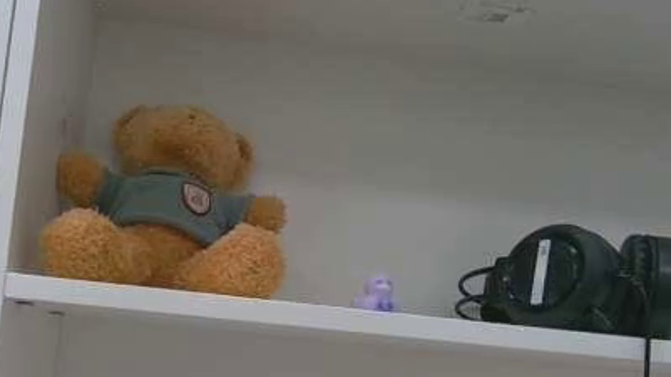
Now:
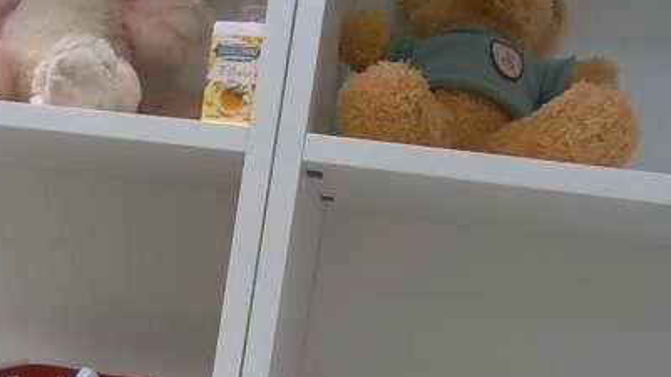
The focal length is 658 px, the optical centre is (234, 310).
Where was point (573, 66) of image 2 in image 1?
[252, 202]
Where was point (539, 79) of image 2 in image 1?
[226, 212]
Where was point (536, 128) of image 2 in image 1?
[209, 260]
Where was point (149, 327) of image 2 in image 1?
out of view
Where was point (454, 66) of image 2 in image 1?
[151, 203]
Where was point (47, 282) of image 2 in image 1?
out of view
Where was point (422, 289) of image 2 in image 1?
out of view
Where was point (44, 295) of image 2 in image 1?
out of view
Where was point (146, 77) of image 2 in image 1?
out of view
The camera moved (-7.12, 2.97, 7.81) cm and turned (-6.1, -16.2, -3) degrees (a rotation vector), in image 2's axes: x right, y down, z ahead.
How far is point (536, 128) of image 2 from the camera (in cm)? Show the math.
Match in image 1: (209, 260)
Lens distortion: small
Without the rotation = (209, 260) rotated by (6.1, 16.2, 3) degrees = (404, 189)
Shift in x = 404 - 536 = -132 px
Pixels from centre = 404 - 234 = 170 px
Depth = (focal length · move right - pixels from centre · move ahead) / shift = (658 · (-7.12) - 170 · 7.81) / (-132) = (-4684.96 - 1327.7) / (-132) = -6012.66 / (-132) = 45.6 cm
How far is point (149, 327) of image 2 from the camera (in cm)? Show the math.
Match in image 1: out of view, so can't triangulate
Depth ≈ 70.2 cm
